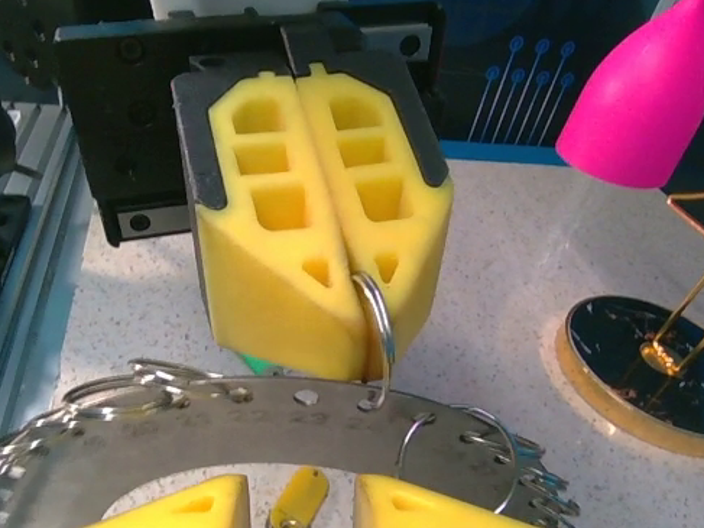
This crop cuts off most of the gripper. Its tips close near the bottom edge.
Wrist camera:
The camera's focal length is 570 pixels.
The distance from the camera to the yellow-headed key at (299,496) is 331 millimeters.
